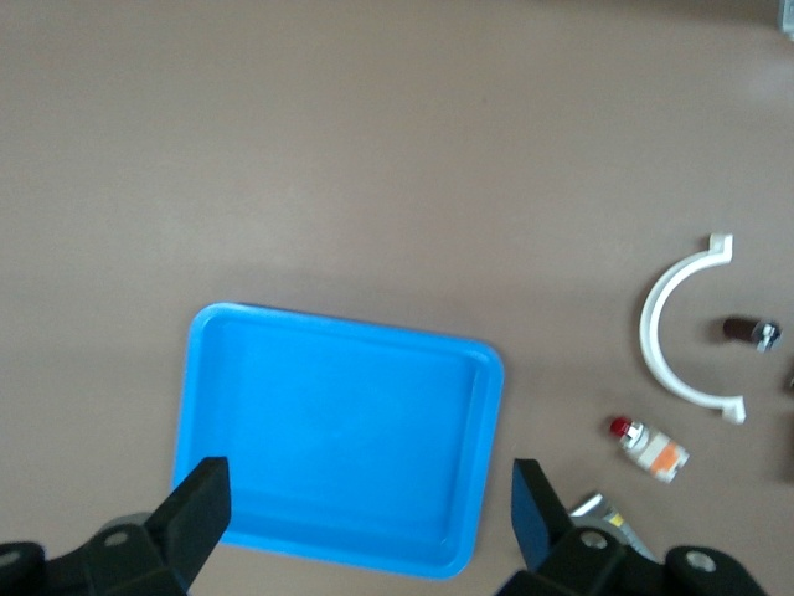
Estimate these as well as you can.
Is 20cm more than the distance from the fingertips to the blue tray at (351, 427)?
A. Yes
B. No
B. No
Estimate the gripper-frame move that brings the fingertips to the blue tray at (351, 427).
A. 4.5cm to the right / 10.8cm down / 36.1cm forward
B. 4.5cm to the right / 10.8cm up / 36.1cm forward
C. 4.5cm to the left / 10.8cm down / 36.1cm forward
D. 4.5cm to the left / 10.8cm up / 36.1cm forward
C. 4.5cm to the left / 10.8cm down / 36.1cm forward
